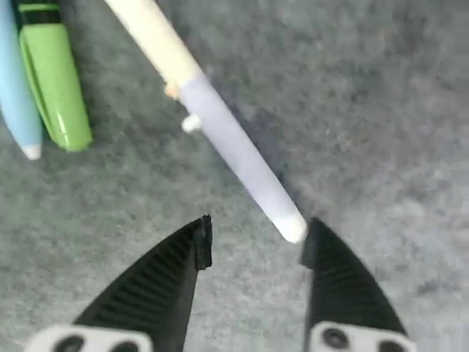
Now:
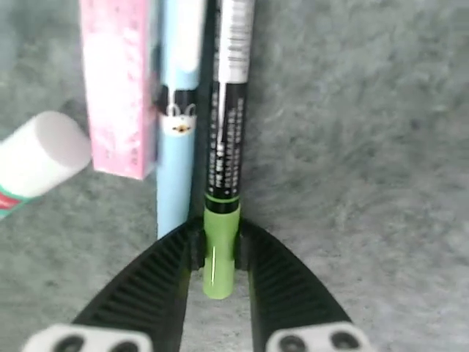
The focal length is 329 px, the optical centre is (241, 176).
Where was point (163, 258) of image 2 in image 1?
on the gripper
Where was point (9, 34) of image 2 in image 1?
out of view
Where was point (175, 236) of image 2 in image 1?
on the gripper
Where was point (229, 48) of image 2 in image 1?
out of view
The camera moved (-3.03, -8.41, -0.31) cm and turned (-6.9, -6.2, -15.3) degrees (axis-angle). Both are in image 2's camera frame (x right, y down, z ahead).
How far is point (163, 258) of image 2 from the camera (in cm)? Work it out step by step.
In image 1: it moves with the camera, so can't triangulate
Estimated depth ≈ 9.9 cm
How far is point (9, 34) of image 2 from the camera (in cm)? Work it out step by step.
In image 1: out of view, so can't triangulate
Estimated depth ≈ 9.6 cm
